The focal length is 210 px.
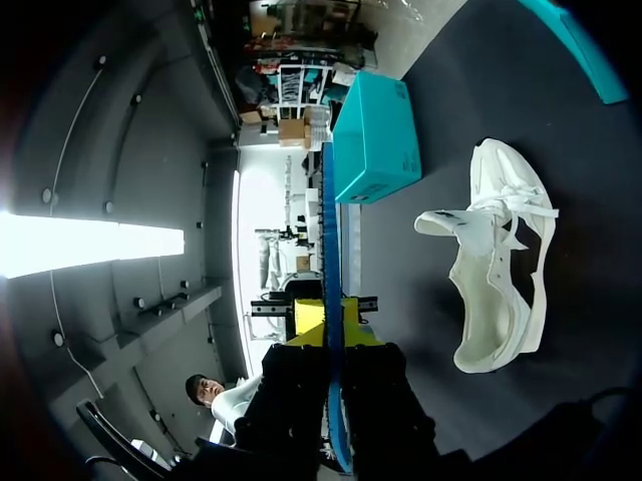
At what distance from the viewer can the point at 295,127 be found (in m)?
2.434

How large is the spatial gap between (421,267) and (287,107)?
4.486 m

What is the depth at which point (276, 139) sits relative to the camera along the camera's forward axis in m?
4.470

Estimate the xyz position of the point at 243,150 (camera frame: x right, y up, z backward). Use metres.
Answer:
(-2.245, 2.358, -4.436)

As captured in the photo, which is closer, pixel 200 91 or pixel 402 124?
pixel 402 124

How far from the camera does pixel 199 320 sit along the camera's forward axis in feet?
12.520

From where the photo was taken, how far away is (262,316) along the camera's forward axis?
20.1 centimetres

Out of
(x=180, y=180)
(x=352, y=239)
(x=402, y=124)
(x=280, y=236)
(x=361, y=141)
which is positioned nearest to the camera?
(x=402, y=124)

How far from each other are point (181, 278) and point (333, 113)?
12.803 feet

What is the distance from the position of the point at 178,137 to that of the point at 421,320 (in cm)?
455.2

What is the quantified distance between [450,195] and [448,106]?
0.185 meters

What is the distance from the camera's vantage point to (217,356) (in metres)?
4.313

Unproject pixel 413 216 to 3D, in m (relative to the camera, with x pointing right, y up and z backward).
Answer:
(0.192, 0.073, -0.486)

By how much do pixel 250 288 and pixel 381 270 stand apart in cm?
454.2

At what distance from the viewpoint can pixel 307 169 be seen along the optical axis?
435.9cm

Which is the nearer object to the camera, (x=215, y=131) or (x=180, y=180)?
(x=180, y=180)

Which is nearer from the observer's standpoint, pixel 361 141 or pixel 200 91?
pixel 361 141

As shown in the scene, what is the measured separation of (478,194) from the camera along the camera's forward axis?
7.98 inches

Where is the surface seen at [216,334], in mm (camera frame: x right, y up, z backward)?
(-3006, -2212, -4399)

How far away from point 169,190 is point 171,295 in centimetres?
188.4

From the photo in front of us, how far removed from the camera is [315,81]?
8.852 ft

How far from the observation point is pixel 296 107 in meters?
3.620

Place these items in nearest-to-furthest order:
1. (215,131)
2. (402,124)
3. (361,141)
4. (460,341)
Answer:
(460,341) < (402,124) < (361,141) < (215,131)
